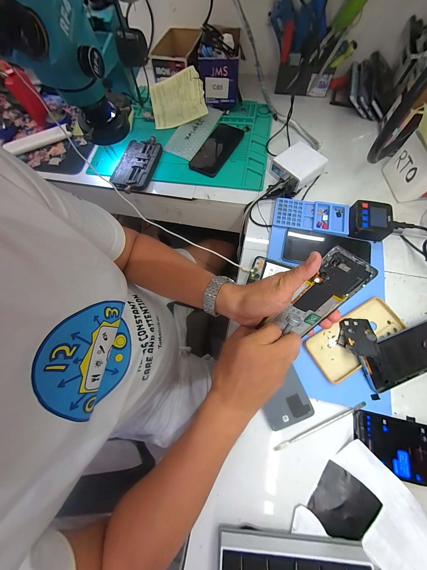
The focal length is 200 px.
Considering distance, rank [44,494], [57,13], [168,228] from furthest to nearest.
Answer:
[168,228]
[57,13]
[44,494]

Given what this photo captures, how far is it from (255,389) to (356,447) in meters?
0.206

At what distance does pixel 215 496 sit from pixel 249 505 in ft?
0.166

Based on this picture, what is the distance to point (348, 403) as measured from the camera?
327mm

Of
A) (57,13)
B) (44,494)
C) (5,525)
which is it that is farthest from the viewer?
(57,13)

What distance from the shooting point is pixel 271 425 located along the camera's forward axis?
322 mm

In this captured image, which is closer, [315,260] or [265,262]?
[315,260]

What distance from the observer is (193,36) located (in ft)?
1.880

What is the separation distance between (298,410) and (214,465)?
16.0cm

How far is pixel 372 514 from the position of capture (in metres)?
0.283

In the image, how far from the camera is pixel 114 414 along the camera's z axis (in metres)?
0.288

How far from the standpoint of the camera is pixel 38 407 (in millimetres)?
197

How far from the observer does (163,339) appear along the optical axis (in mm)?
414

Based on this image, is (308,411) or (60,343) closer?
(60,343)

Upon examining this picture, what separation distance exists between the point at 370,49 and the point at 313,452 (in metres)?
0.946

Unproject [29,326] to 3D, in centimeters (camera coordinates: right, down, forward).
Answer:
(-17.2, 3.9, 19.0)

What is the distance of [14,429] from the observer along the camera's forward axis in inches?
6.98

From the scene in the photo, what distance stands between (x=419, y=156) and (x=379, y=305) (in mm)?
303

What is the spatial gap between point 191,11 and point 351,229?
2.194ft

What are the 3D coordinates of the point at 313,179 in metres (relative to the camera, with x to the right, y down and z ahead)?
(0.232, -0.244, 0.473)

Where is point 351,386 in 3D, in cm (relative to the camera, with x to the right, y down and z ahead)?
(22.5, 16.5, 33.1)

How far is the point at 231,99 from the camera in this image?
54.4 centimetres

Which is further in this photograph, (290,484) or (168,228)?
(168,228)
